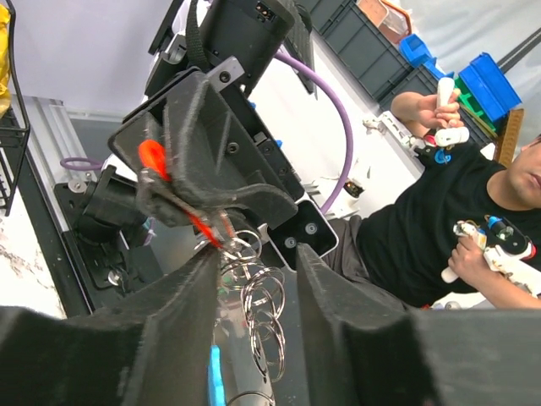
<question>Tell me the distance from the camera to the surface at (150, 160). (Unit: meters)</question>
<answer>0.110</answer>
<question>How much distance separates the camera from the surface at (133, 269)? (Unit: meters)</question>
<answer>0.551</answer>
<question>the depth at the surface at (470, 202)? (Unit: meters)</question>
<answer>0.862</answer>
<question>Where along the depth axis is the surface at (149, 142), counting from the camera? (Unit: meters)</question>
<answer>0.117</answer>
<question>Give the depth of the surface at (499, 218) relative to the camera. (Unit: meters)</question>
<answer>0.824</answer>
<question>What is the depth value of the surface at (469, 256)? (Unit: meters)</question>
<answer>0.814</answer>
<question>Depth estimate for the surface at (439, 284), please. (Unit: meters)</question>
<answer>0.960</answer>
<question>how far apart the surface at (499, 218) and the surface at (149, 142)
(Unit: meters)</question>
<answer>0.937</answer>
